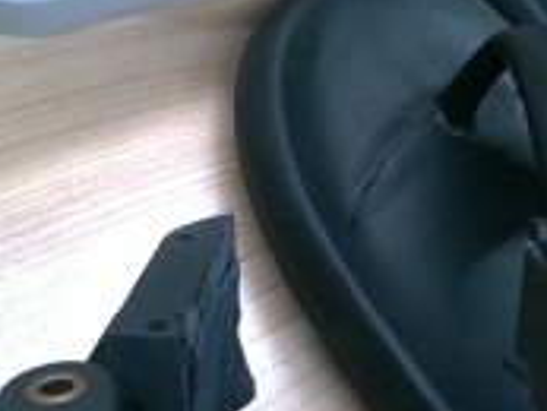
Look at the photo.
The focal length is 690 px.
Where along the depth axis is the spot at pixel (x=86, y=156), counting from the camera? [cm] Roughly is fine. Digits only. 18
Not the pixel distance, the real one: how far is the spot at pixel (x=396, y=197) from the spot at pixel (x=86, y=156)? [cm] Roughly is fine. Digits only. 8
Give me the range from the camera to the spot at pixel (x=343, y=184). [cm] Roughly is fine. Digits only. 17
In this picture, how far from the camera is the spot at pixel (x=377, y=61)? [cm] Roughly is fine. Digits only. 20
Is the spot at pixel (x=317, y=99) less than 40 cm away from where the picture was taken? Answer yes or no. yes
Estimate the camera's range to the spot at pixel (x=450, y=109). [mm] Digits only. 195
